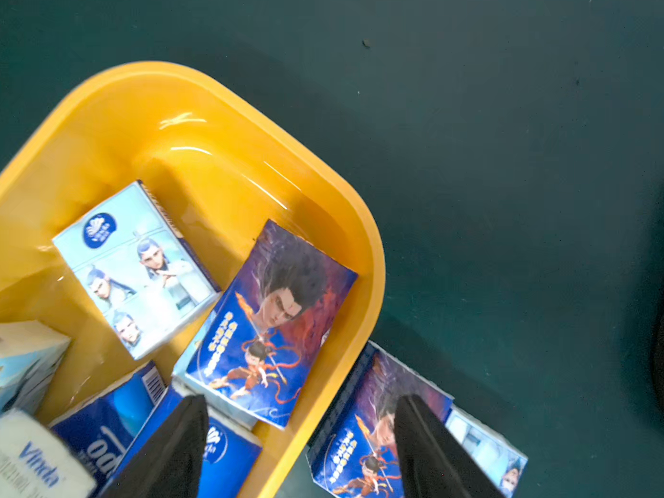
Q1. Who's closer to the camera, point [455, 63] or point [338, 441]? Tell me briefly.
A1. point [338, 441]

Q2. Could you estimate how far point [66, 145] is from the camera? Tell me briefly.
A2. Somewhere near 132 millimeters.

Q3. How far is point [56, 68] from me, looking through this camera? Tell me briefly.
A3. About 183 millimeters.

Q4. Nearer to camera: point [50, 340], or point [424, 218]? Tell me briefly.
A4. Looks like point [50, 340].

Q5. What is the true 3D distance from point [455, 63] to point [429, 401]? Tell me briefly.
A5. Looks like 217 millimeters.

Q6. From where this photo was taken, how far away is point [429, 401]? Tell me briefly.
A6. 191 millimeters or so.

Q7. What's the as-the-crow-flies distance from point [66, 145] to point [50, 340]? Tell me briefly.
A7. Roughly 101 millimeters in a straight line.

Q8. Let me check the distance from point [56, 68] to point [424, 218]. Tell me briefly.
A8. I get 263 millimeters.

